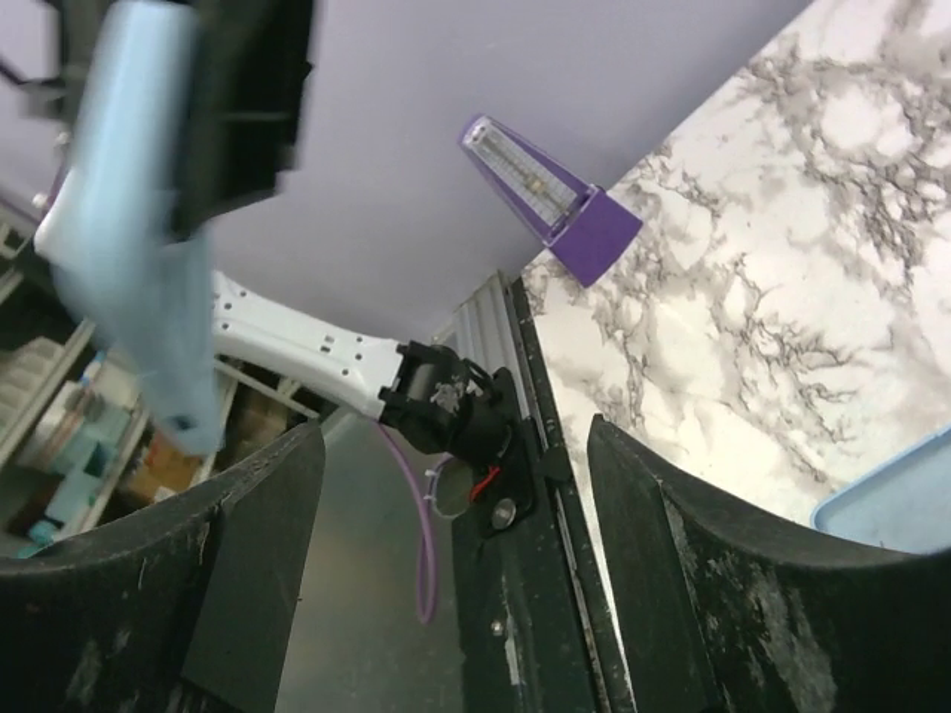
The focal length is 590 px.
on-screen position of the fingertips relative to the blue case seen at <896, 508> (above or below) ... Above.
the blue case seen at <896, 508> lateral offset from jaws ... 9 inches to the right.
